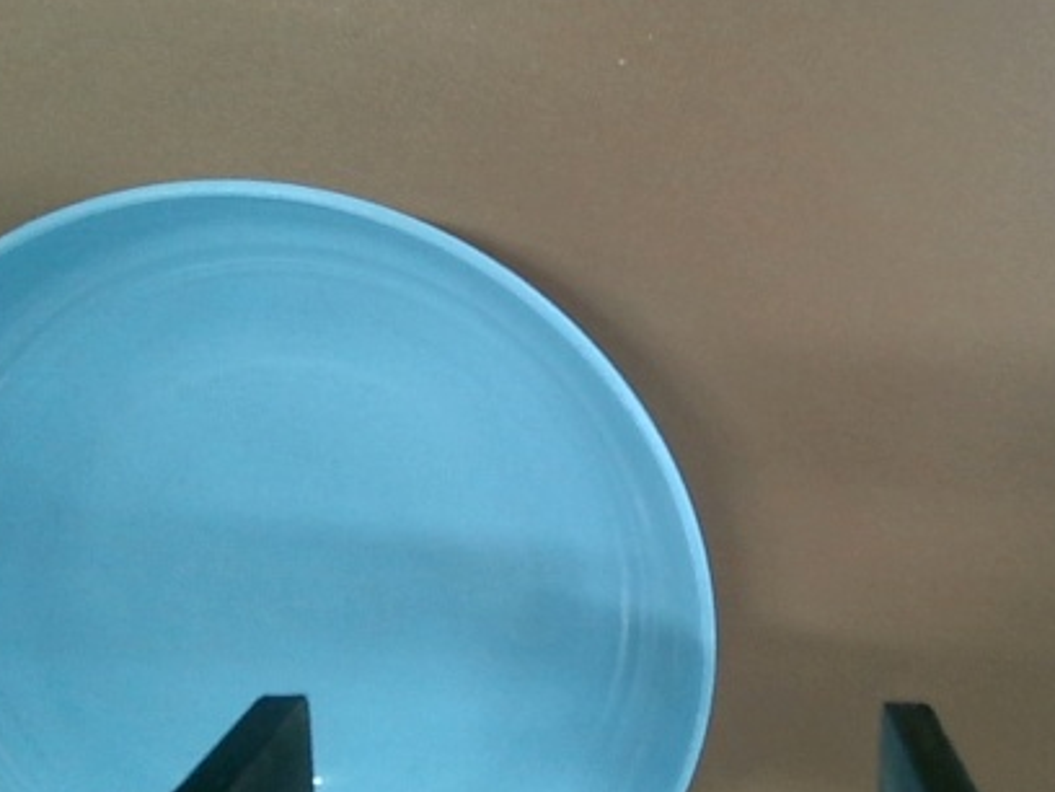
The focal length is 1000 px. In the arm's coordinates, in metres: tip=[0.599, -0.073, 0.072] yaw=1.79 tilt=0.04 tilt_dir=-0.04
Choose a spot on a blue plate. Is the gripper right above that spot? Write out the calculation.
Blue plate: at (208, 449)
Spot straight below the gripper: (623, 580)
Offset right in the image: about -0.096 m
Offset up in the image: about 0.030 m
Image right, in the arm's axes = (cos(yaw), sin(yaw)) = (cos(1.79), sin(1.79)) = (-0.217, 0.976)
Image up, in the arm's axes = (-sin(yaw), cos(yaw)) = (-0.976, -0.217)
Move = offset right * image right + offset up * image up = -0.096 * (-0.217, 0.976) + 0.030 * (-0.976, -0.217) = (-0.008, -0.100) m
New position = tip + move = (0.599, -0.073) + (-0.008, -0.100) = (0.591, -0.173) m
Length of the move = sqrt((-0.008)^2 + (-0.100)^2) = 0.100 m
Lined up (within 0.02 m)? 0.100 >= 0.02, so no
